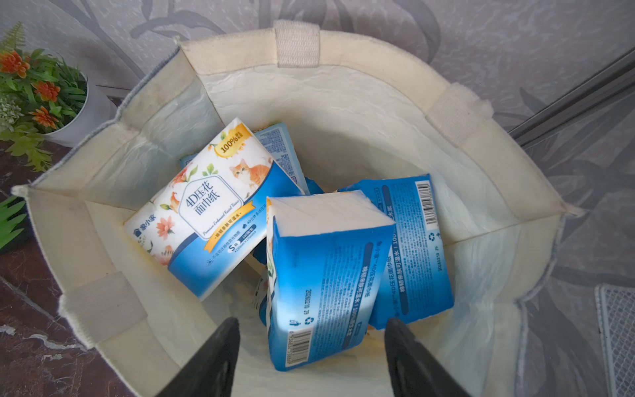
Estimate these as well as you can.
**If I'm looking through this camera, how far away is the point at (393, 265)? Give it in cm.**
20.8 cm

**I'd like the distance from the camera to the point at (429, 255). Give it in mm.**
218 mm

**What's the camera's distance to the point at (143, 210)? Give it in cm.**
18.1 cm

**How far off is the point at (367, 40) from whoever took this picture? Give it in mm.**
191 mm

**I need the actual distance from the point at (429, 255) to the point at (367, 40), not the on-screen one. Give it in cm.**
19.2 cm

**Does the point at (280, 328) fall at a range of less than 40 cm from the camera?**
yes

